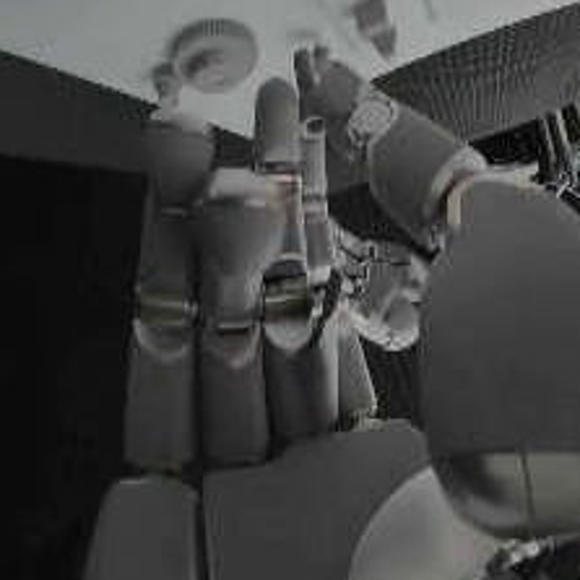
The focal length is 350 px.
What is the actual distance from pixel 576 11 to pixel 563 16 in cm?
1.5

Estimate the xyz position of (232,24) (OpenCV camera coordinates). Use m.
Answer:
(-0.044, -0.136, 0.204)

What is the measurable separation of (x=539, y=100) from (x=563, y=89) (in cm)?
4.6

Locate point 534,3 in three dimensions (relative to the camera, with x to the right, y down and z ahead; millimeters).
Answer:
(206, -201, 208)

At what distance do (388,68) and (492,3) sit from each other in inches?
4.53

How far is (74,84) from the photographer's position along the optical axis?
0.221m

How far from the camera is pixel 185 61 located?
0.213 meters

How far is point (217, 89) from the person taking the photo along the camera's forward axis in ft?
0.793

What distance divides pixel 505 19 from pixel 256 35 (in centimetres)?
22.7

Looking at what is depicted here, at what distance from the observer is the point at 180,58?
0.687 ft

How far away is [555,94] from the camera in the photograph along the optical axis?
17.03 inches

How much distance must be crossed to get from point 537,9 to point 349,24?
7.30 inches

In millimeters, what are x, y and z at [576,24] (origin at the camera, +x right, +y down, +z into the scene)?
(301, -228, 241)

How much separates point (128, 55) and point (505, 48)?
14.31 inches

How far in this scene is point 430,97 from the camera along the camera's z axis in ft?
1.271

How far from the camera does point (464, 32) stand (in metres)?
0.251

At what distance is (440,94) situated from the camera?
15.09 inches

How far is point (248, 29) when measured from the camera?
0.213 meters
